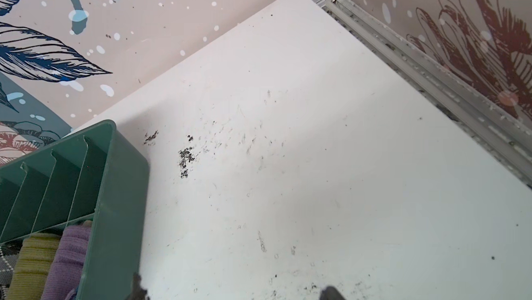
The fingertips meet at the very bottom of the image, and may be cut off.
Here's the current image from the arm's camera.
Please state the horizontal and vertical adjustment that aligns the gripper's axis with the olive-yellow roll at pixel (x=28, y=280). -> 0.211 metres to the left and 0.157 metres down
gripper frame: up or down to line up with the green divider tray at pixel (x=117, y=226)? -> down
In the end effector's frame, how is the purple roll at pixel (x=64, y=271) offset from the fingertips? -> 0.165 metres to the left, 0.138 metres down and 0.127 metres forward
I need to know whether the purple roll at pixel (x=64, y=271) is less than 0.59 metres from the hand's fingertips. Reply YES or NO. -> YES
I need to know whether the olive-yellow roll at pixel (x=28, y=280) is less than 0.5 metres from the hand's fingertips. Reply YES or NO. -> YES
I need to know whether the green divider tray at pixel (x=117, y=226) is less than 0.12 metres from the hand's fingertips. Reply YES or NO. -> NO
